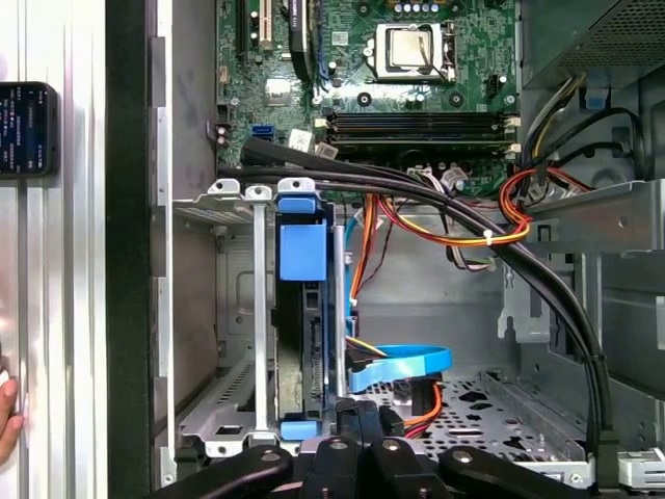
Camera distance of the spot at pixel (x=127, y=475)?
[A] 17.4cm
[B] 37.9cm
[A]
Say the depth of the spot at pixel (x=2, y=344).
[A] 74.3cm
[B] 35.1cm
[B]
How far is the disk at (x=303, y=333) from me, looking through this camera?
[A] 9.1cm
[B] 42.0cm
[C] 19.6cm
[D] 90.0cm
[C]
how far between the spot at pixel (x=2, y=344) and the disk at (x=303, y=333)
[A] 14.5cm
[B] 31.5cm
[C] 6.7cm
[B]
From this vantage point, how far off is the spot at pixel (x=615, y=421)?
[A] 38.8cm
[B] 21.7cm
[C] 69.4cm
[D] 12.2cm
[B]
